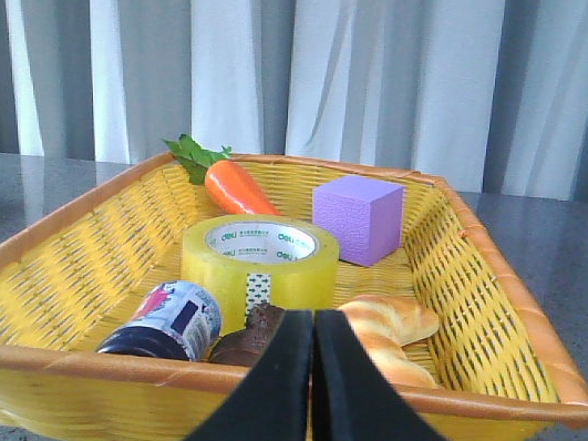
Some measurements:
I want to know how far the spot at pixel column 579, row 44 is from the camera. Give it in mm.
It's about 664 mm away.

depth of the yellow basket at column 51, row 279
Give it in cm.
The depth is 32.8 cm.

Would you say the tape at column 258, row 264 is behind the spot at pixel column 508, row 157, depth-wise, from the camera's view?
no

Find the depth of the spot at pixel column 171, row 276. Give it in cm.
It's 43.3 cm away.

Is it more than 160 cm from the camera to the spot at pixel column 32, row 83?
no

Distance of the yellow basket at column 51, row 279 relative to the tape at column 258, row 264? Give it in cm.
Roughly 12.1 cm in a straight line.

